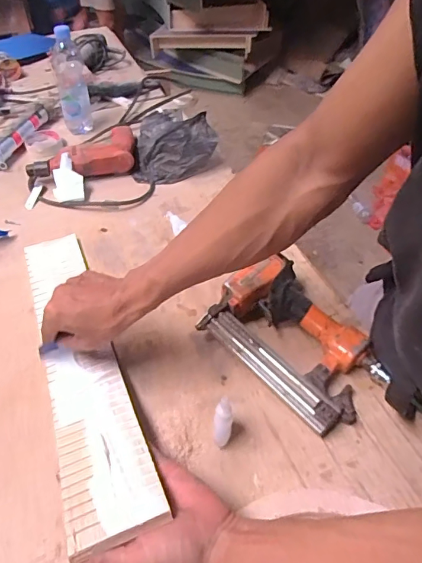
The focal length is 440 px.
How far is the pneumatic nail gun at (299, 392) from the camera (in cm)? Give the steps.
Opposite edges: (219, 298), (356, 418)
Physical size ≈ 24.1 cm
Size in the image = √((356 - 219)² + (418 - 298)²) = 182 px
Depth = focal length × physical size / size in the image = 440 × 24.1 / 182 = 58.3 cm
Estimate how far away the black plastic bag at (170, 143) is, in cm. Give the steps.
Opposite edges: (136, 145), (217, 145)
Physical size ≈ 17.4 cm
Size in the image = 217 - 136 = 81 px
Depth = focal length × physical size / size in the image = 440 × 17.4 / 81 = 94.5 cm
